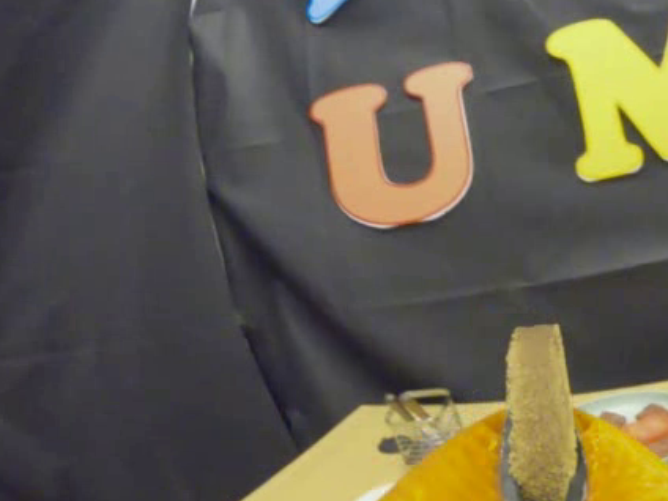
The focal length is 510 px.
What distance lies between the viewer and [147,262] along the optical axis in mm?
906

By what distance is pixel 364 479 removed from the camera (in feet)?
2.114

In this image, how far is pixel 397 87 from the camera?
0.899 metres

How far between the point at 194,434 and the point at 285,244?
1.523 feet

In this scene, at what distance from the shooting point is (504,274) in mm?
839

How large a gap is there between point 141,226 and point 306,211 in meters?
0.336

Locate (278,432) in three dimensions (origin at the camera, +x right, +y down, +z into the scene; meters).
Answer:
(-0.157, 0.431, 1.015)

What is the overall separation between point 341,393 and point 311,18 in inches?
34.12

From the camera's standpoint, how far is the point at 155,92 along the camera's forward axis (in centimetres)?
95.9

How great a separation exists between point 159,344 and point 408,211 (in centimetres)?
55.4

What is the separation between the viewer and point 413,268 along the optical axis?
3.001ft

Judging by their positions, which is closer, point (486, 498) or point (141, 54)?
point (486, 498)

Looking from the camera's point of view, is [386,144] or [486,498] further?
[386,144]

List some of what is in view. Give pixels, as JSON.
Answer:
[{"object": "upright bread slice", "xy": [541, 421]}]

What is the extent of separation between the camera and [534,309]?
2.695 feet

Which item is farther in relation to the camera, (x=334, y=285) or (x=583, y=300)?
(x=334, y=285)

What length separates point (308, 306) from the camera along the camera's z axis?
102.0cm

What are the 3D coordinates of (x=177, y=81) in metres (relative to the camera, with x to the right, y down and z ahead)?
(-0.372, -0.377, 1.004)
